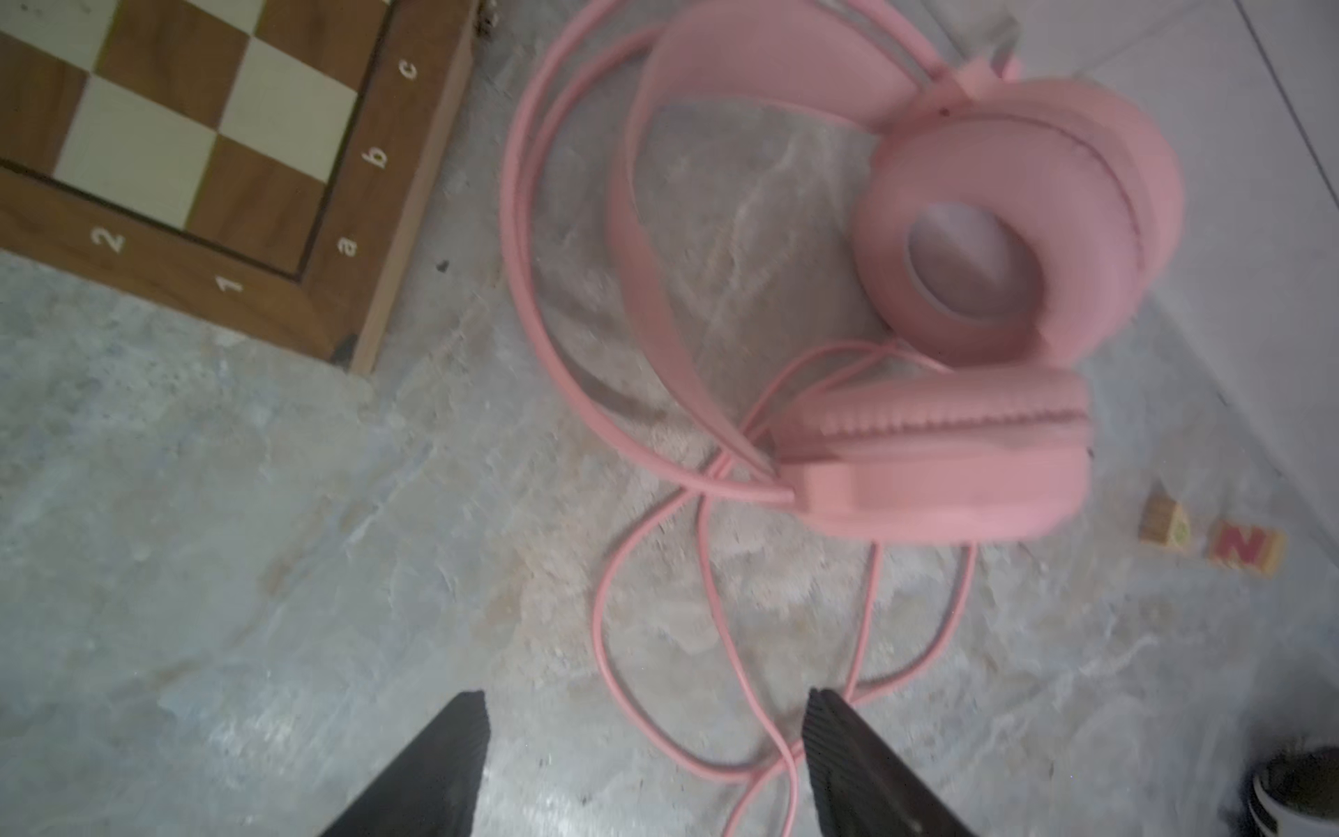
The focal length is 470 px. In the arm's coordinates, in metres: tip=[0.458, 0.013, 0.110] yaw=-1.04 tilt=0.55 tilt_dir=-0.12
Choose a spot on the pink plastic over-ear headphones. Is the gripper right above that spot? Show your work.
Pink plastic over-ear headphones: pixel (950, 457)
Where the gripper would land: (555, 571)
Error right in the image ~ 0.097 m
Error up in the image ~ 0.045 m
Image right, in the arm's axes = (cos(yaw), sin(yaw)) = (cos(-1.04), sin(-1.04)) = (0.506, -0.862)
Image up, in the arm's axes = (-sin(yaw), cos(yaw)) = (0.862, 0.506)
Move = error right * image right + error up * image up = 0.097 * (0.506, -0.862) + 0.045 * (0.862, 0.506) = (0.088, -0.061) m
Target = tip + move = (0.458, 0.013) + (0.088, -0.061) = (0.546, -0.048) m
Distance to move = sqrt(0.088**2 + (-0.061)**2) = 0.107 m
Lined up (within 0.02 m)? 0.107 >= 0.02, so no
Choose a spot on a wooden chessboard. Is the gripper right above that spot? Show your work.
Wooden chessboard: pixel (225, 137)
Where the gripper would land: (555, 571)
Error right in the image ~ -0.089 m
Error up in the image ~ 0.125 m
Image right, in the arm's axes = (cos(yaw), sin(yaw)) = (cos(-1.04), sin(-1.04)) = (0.506, -0.862)
Image up, in the arm's axes = (-sin(yaw), cos(yaw)) = (0.862, 0.506)
Move = error right * image right + error up * image up = -0.089 * (0.506, -0.862) + 0.125 * (0.862, 0.506) = (0.063, 0.140) m
Target = tip + move = (0.458, 0.013) + (0.063, 0.140) = (0.521, 0.153) m
Distance to move = sqrt(0.063**2 + 0.140**2) = 0.154 m
Lined up (within 0.02 m)? 0.154 >= 0.02, so no
